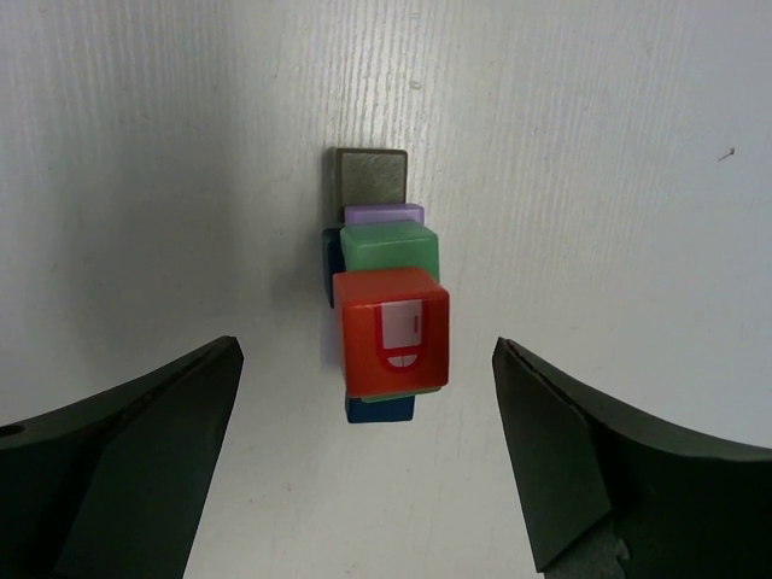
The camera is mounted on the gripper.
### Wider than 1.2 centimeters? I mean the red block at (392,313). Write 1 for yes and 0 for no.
1

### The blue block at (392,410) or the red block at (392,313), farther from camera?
blue block

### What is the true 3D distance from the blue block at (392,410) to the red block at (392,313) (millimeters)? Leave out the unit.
92

